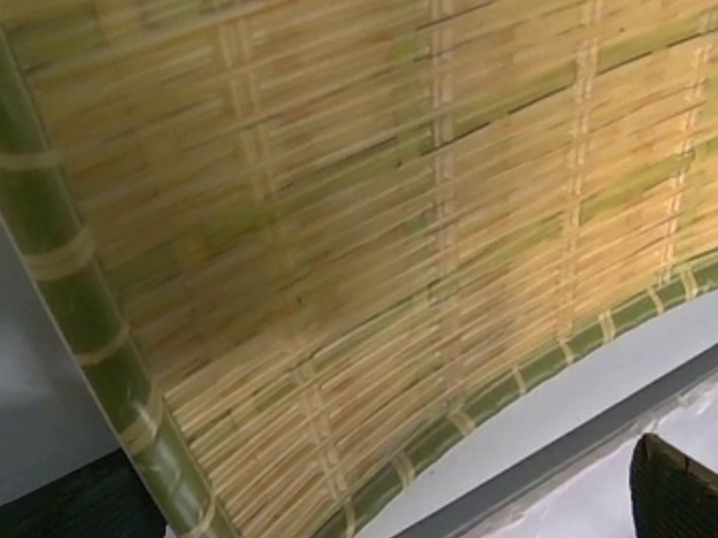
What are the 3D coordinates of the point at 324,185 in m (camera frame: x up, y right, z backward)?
(0.014, -0.005, -0.134)

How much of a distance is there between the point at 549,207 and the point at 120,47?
0.099 m

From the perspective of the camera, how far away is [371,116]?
13.3 centimetres

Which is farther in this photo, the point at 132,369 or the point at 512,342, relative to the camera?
the point at 512,342

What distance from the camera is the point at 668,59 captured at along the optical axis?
168mm

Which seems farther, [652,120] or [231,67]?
[652,120]

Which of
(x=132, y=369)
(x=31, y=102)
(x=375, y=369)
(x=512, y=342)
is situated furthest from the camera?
(x=512, y=342)

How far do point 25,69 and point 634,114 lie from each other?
123mm

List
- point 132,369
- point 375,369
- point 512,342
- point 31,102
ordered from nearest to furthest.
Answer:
1. point 31,102
2. point 132,369
3. point 375,369
4. point 512,342

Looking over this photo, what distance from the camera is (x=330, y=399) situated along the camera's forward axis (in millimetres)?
158

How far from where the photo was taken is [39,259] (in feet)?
0.352

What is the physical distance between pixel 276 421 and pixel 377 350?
0.025 meters

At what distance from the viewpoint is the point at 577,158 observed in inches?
6.63

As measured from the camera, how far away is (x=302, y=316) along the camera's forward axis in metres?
0.145

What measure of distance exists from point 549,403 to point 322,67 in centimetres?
14.5

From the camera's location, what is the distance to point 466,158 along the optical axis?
150 mm

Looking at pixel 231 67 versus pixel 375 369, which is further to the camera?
pixel 375 369

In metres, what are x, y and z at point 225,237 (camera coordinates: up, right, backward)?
(0.005, -0.020, -0.127)

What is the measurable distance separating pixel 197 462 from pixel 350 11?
0.259 feet

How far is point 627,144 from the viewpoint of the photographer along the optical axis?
175 millimetres

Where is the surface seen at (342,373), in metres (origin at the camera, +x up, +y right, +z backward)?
(-0.021, -0.003, -0.158)

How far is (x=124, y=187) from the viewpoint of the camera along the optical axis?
0.113m

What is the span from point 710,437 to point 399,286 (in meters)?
0.228
